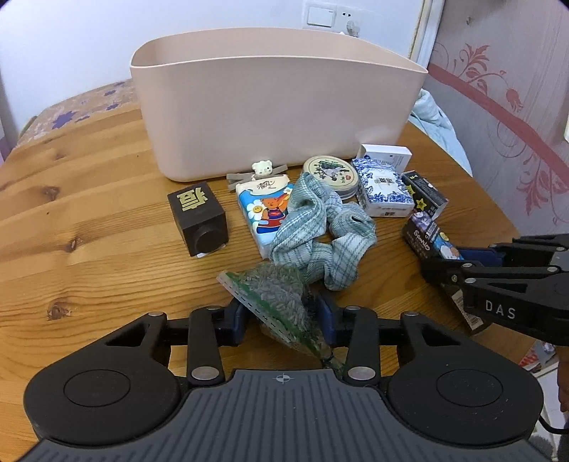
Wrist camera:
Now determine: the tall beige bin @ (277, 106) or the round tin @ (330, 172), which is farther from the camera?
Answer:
round tin
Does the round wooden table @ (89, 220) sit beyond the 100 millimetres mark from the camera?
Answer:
yes
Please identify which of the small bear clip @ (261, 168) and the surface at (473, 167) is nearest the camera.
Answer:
small bear clip @ (261, 168)
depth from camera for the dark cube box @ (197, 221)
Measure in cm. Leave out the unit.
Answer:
17.1
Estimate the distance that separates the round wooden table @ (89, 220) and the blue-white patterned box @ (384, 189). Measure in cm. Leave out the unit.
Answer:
27.5
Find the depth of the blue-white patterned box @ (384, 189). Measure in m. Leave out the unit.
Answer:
0.225
